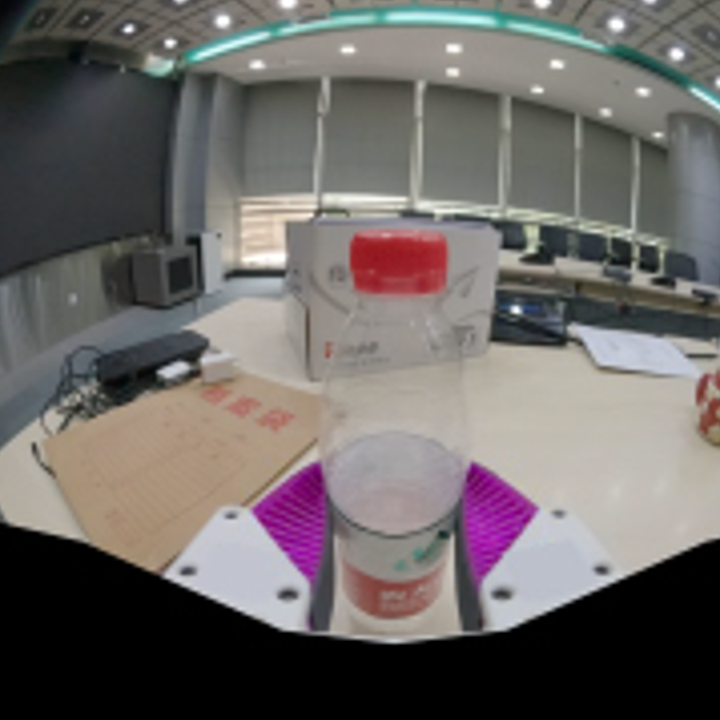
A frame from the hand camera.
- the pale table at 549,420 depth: 39.9 centimeters
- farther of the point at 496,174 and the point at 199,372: The point at 496,174
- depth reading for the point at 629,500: 24.8 centimeters
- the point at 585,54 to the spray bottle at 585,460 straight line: Spray bottle not visible
